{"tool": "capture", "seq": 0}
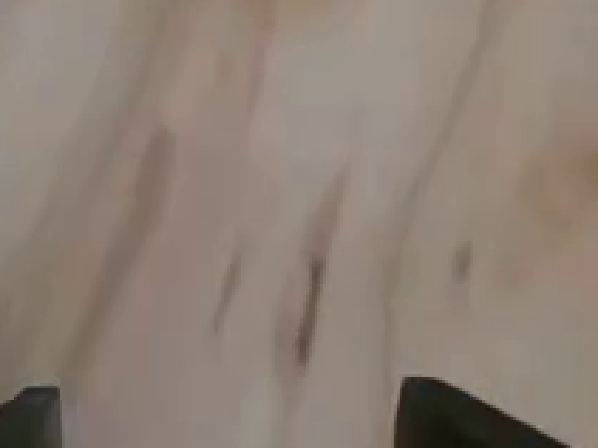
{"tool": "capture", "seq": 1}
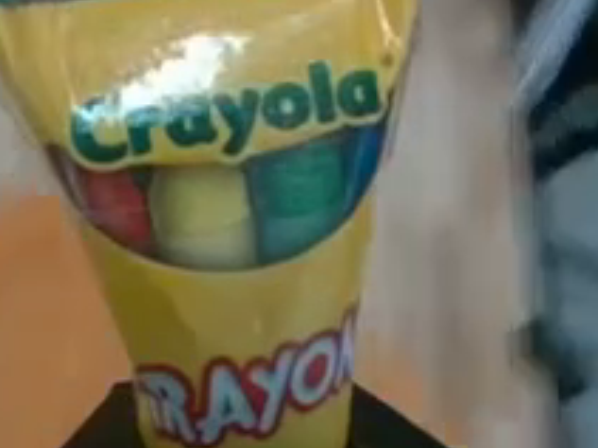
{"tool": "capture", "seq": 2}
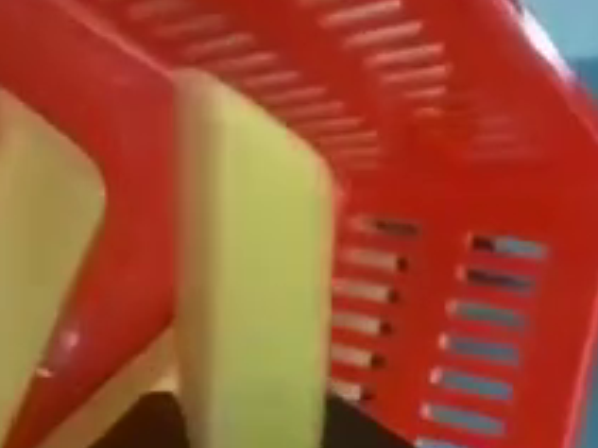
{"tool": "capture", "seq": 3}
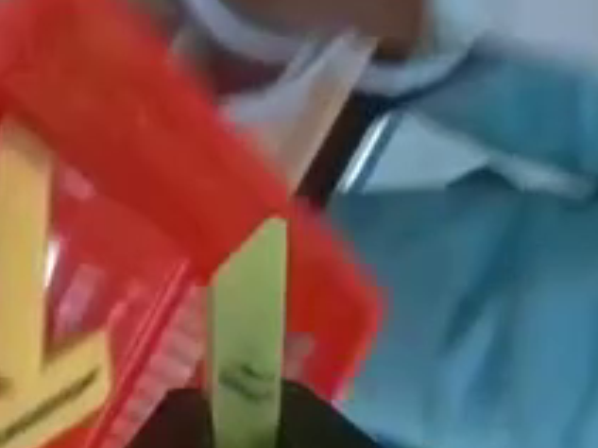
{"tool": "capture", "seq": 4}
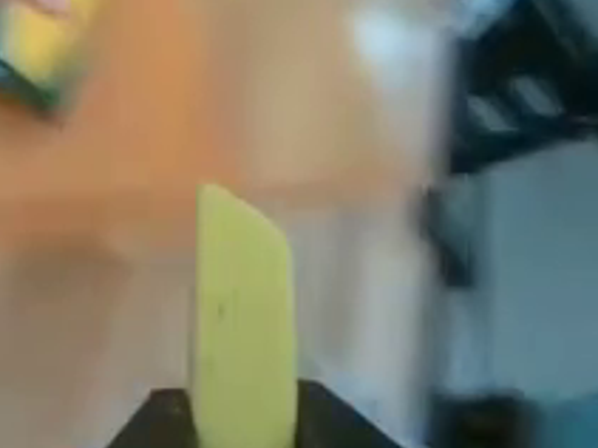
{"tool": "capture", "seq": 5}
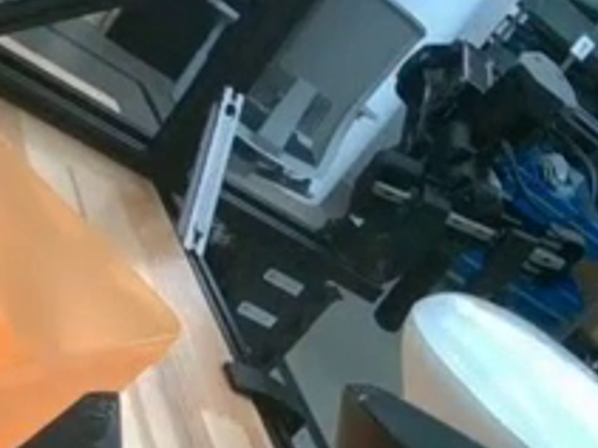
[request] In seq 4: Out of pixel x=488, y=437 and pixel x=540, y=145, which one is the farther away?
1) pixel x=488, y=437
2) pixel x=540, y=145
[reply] 2) pixel x=540, y=145
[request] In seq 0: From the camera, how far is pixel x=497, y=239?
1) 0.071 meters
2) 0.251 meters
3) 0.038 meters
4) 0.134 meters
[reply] 2) 0.251 meters
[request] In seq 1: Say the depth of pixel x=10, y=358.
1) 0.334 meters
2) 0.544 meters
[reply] 1) 0.334 meters
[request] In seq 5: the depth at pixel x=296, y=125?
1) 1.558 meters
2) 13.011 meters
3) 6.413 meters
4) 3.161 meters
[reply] 4) 3.161 meters
